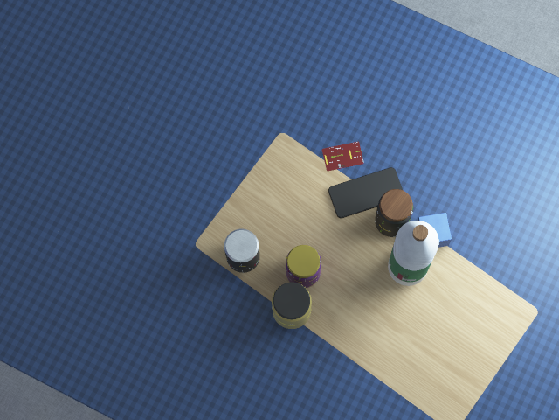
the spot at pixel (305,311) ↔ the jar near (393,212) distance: 0.28 m.
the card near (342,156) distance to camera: 2.98 m.
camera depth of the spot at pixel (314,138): 2.99 m.
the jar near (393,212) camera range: 2.80 m.
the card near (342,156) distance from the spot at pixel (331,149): 0.03 m.
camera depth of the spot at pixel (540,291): 2.89 m.
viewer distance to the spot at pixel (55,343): 2.87 m.
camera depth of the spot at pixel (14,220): 2.95 m.
